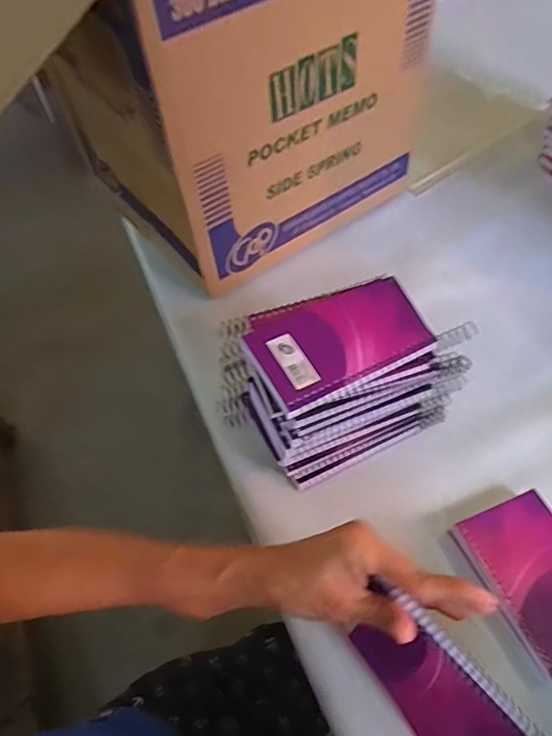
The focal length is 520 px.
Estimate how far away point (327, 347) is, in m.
0.399
